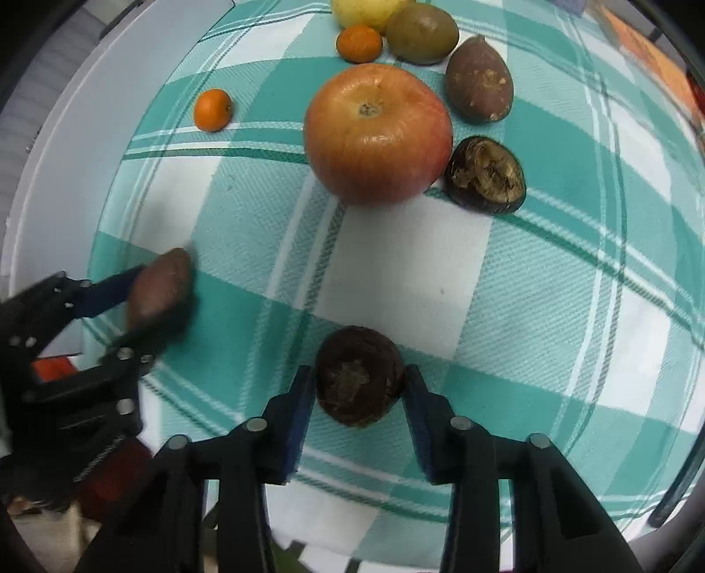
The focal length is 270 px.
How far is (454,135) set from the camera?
0.408 ft

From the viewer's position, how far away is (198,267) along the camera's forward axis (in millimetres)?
146

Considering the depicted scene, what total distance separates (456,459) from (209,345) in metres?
0.142

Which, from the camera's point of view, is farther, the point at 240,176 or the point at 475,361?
the point at 240,176

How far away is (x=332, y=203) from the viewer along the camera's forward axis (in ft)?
0.440

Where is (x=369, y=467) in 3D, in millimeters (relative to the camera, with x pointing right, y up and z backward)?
(7, -90, -129)

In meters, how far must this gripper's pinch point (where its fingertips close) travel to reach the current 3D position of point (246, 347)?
0.064

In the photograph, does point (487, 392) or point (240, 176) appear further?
point (240, 176)

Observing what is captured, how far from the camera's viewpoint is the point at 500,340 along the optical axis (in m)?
0.120

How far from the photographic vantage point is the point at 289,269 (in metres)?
0.137

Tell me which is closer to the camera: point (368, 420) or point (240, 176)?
point (368, 420)

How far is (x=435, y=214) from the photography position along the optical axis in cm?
12.6

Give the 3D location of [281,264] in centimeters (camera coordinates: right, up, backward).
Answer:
(-3.9, 2.0, -13.7)

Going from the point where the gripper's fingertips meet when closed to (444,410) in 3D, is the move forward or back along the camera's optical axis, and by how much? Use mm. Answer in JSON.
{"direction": "back", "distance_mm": 43}

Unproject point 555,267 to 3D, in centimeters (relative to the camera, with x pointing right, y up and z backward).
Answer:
(10.6, 1.9, -11.6)

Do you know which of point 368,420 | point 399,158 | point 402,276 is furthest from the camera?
point 402,276

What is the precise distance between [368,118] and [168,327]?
0.139 m

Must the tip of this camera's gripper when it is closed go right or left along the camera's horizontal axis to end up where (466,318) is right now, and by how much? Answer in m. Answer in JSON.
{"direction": "right", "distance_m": 0.052}

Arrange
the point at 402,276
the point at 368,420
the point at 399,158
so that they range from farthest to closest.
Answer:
the point at 402,276, the point at 368,420, the point at 399,158

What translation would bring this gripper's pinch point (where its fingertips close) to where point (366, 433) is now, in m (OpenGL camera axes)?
(0.004, -0.032, 0.000)

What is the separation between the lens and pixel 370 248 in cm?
13.1

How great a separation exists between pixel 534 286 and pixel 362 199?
9.6 cm

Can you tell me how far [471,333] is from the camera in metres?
0.123

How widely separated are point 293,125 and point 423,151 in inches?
3.87

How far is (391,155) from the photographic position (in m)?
0.085

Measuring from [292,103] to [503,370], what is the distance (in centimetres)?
20.3

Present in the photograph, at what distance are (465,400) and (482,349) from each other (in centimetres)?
2.7
